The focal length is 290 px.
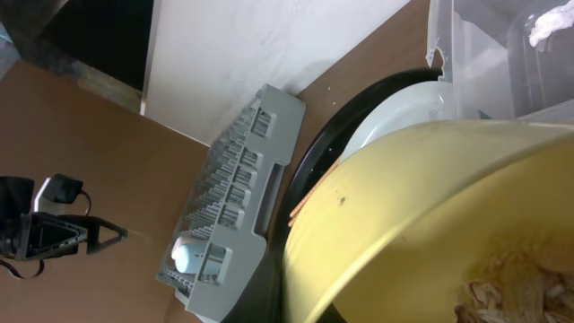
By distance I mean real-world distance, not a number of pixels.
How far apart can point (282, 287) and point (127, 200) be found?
1.081 metres

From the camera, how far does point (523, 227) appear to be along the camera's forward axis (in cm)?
11.2

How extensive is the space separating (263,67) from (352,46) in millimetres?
228

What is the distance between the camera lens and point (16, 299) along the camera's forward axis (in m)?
0.835

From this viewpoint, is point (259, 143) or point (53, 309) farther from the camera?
point (53, 309)

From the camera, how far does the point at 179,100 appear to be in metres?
0.959

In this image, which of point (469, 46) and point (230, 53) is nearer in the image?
point (469, 46)

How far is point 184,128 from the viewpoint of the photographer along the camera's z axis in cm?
112.7

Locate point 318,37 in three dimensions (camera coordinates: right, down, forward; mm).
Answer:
(69, -246, 580)

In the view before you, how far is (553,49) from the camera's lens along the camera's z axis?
0.221 meters

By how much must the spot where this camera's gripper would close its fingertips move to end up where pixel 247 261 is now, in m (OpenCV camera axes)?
(-0.065, 0.140, 0.410)

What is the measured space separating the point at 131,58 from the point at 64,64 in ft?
1.090

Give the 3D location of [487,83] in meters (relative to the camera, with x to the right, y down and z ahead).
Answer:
(0.138, -0.052, 0.196)

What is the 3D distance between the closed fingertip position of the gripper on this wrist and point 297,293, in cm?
3.1

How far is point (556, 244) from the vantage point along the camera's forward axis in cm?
10.9

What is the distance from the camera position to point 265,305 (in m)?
0.062

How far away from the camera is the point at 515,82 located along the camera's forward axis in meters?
0.228

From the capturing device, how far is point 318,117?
57.2cm

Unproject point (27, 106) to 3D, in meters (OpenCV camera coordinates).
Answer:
(-0.833, -0.176, 0.934)

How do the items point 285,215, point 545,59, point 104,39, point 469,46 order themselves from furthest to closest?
1. point 104,39
2. point 285,215
3. point 545,59
4. point 469,46

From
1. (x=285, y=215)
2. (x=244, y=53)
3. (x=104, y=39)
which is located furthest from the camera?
(x=104, y=39)

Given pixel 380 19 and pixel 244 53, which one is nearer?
pixel 380 19

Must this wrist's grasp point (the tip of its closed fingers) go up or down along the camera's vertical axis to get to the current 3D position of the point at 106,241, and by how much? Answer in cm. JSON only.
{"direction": "down", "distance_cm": 10.8}

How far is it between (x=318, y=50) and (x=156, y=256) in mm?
856

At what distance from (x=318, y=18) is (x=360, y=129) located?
0.280 m

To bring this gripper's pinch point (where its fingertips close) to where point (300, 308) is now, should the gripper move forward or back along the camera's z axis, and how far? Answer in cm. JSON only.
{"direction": "back", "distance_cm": 3.4}

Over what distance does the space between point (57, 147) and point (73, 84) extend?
22.7cm
